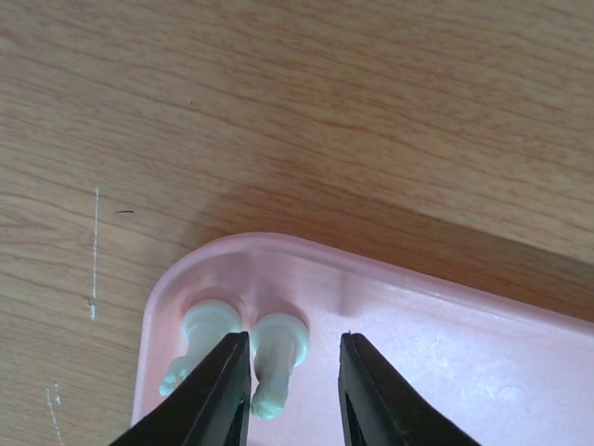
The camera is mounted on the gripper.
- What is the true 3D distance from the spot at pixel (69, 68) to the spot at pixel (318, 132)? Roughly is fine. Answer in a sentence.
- It's about 6 cm.
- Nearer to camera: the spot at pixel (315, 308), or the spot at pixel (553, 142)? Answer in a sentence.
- That would be the spot at pixel (553, 142).
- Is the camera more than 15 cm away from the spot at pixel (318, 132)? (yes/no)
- No.
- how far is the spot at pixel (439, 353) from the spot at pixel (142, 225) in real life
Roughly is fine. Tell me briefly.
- Looks like 9 cm.
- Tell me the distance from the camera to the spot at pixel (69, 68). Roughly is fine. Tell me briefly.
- 9 cm.
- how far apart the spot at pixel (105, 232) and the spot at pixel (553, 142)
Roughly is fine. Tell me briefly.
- Straight line: 12 cm.
